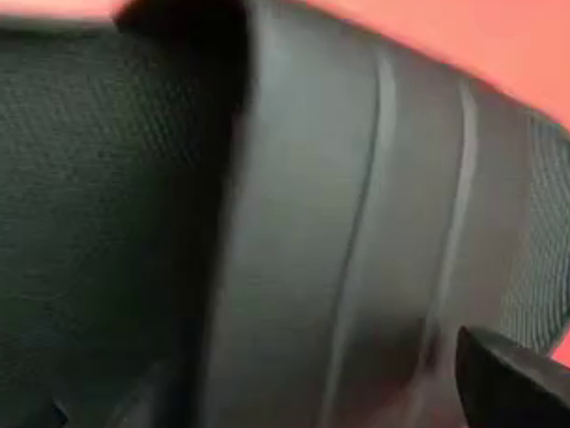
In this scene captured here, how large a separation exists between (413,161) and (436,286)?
2.6 cm

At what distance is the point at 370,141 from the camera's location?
3.95 inches

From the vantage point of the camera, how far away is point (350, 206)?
99mm

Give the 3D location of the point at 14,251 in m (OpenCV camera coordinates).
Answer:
(-0.050, 0.007, 0.109)

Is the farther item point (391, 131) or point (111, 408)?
point (391, 131)

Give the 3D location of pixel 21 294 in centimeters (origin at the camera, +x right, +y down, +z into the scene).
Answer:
(-5.0, 1.5, 11.2)

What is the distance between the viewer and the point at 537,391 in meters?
0.08

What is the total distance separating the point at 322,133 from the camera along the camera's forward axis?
9.5 centimetres

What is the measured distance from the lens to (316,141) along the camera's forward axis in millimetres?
94

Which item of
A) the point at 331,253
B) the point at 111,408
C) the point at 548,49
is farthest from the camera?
the point at 548,49

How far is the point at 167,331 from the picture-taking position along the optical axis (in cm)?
12.3

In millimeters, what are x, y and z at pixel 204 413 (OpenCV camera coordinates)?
(-12, 30, 91)

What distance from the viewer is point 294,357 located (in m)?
0.10

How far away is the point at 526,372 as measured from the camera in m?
0.08

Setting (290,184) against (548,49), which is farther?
(548,49)

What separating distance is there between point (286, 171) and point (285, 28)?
21 mm

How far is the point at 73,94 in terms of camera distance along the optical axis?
4.32 inches

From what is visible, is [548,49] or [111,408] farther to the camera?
[548,49]

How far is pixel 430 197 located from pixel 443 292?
0.02 metres

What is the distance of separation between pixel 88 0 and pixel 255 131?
0.07 m

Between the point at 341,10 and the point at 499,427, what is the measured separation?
4.32 inches

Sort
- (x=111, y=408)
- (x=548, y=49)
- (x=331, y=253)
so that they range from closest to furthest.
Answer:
(x=111, y=408) → (x=331, y=253) → (x=548, y=49)
